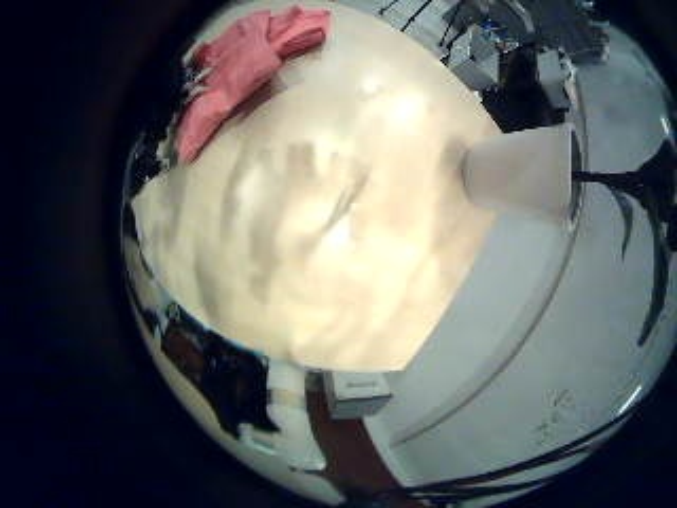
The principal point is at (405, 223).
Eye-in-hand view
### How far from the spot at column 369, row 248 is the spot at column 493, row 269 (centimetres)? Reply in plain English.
Around 74.0 cm, point to point.

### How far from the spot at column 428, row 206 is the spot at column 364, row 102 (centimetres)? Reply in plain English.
Around 21.7 cm, point to point.

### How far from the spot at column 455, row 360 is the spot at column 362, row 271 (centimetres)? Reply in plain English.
Around 84.7 cm, point to point.

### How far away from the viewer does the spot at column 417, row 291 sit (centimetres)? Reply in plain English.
Close to 34.1 cm.

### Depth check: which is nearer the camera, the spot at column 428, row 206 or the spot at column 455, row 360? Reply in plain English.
The spot at column 428, row 206 is closer.

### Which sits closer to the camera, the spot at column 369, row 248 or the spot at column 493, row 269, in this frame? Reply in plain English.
Should be the spot at column 369, row 248.

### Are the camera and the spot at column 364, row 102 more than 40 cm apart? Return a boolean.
false

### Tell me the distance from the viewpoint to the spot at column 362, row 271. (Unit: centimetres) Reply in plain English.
27.6 cm from the camera.

